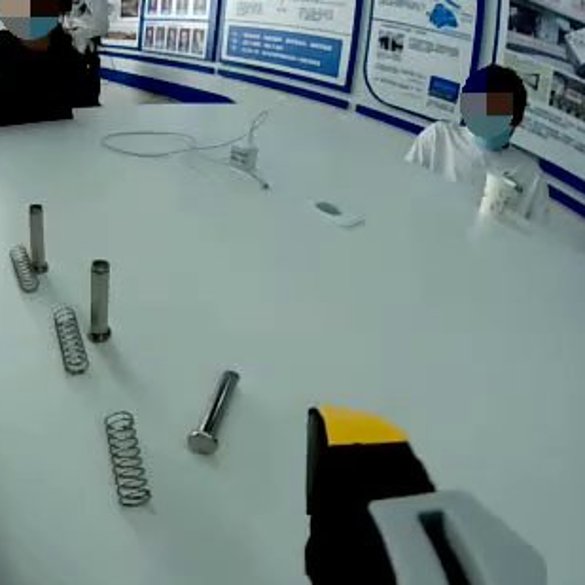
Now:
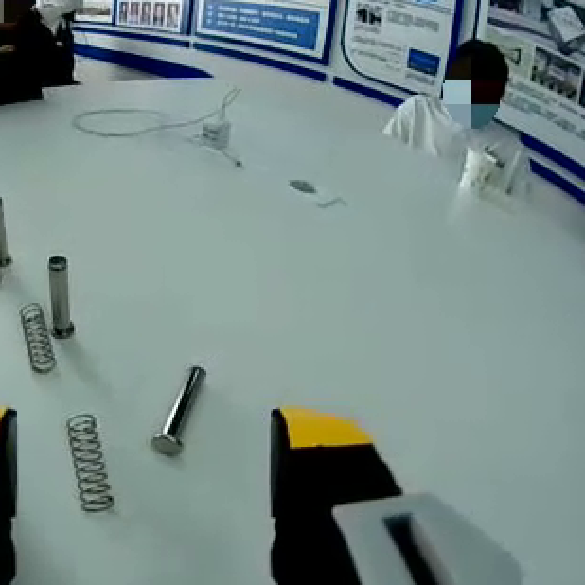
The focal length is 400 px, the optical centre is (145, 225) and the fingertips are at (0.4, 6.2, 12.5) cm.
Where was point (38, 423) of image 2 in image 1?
[72, 421]
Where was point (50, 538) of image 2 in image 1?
[84, 532]
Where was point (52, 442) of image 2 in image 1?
[87, 439]
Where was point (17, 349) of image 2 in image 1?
[51, 351]
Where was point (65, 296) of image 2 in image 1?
[105, 300]
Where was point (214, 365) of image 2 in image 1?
[243, 369]
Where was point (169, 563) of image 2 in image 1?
[201, 559]
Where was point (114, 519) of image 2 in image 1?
[149, 515]
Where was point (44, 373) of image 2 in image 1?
[77, 374]
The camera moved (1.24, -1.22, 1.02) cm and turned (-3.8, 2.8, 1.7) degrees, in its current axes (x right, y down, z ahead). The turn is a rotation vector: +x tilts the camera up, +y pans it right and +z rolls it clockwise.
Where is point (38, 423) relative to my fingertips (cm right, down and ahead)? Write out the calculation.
Match in image 1: (72, 421)
Lens distortion: too large to triangulate
Estimated depth ≈ 19.5 cm
Right of the camera ≈ -5.9 cm
Down from the camera ≈ 10.9 cm
From the fingertips = (right, down, depth) - fingertips = (-5.9, 10.9, 19.5) - (0.4, 6.2, 12.5) = (-6.3, 4.7, 7.0) cm
Would the fingertips close on that exact spot? no
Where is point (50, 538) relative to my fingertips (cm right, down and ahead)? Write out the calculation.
Match in image 1: (84, 532)
Lens distortion: too large to triangulate
Estimated depth ≈ 13.7 cm
Right of the camera ≈ -4.3 cm
Down from the camera ≈ 14.3 cm
From the fingertips = (right, down, depth) - fingertips = (-4.3, 14.3, 13.7) - (0.4, 6.2, 12.5) = (-4.7, 8.1, 1.2) cm
Would the fingertips close on that exact spot? no
